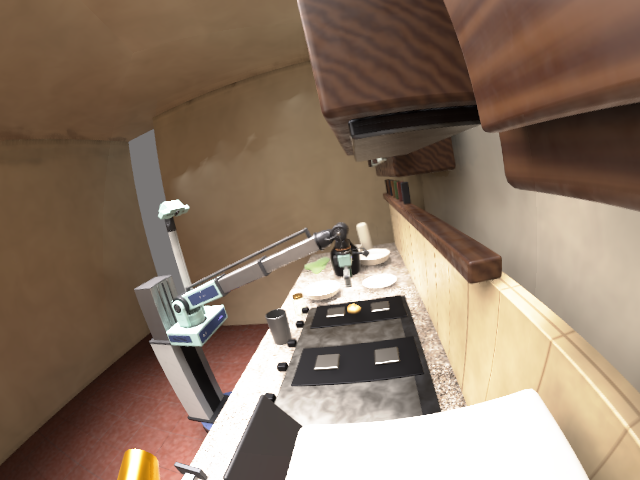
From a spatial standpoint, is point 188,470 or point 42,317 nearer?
point 188,470

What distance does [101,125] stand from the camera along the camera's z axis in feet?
8.189

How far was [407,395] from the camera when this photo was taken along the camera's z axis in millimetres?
720

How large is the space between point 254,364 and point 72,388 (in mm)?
2934

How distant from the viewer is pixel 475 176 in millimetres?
1341

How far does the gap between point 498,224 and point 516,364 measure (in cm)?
99.6

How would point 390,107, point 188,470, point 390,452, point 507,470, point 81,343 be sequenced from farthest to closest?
point 81,343, point 188,470, point 390,107, point 390,452, point 507,470

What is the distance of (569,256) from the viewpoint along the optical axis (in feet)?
2.072

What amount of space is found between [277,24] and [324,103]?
6.703ft

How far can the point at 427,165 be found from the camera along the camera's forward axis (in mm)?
1309

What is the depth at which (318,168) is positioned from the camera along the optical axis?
9.433 feet

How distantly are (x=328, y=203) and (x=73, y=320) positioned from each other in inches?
132.37

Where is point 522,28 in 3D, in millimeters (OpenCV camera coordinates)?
(141, -147, 115)

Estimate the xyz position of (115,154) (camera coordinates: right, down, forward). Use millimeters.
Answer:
(-3090, -1292, 3248)

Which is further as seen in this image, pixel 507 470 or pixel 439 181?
pixel 439 181

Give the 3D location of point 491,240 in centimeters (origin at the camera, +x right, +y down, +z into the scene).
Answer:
(90.5, 0.3, 126.9)

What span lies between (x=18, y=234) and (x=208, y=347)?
8.634 feet

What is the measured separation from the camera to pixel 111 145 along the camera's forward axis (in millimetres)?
3158

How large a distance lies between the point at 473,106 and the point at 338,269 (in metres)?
1.607

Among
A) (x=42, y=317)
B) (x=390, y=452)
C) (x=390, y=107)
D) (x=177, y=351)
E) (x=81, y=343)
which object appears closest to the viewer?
(x=390, y=452)

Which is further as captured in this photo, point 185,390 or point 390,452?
point 185,390

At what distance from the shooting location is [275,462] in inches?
18.16

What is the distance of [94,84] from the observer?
1605mm
